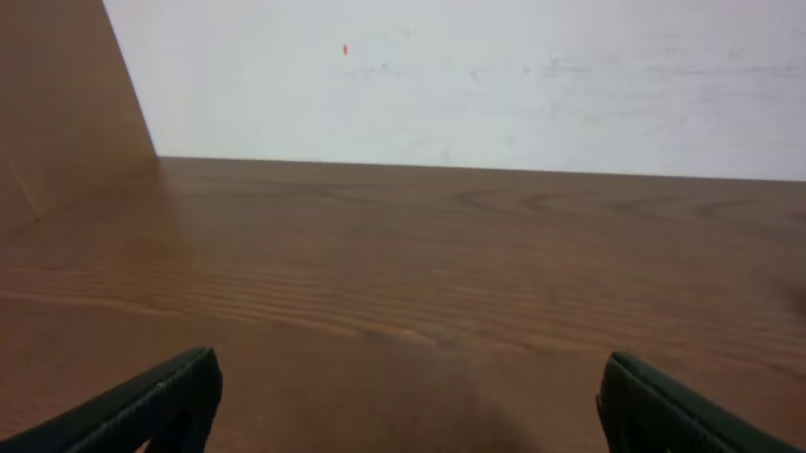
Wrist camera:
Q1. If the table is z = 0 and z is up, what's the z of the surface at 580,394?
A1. 0.000 m.

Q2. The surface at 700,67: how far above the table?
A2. 0.142 m.

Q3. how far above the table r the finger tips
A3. 0.167 m.

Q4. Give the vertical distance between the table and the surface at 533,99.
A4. 0.100 m.

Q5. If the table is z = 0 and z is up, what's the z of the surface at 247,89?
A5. 0.112 m.

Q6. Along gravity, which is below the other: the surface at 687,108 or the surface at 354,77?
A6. The surface at 687,108.

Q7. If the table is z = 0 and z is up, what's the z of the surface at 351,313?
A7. 0.000 m.

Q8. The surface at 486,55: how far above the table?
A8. 0.157 m.

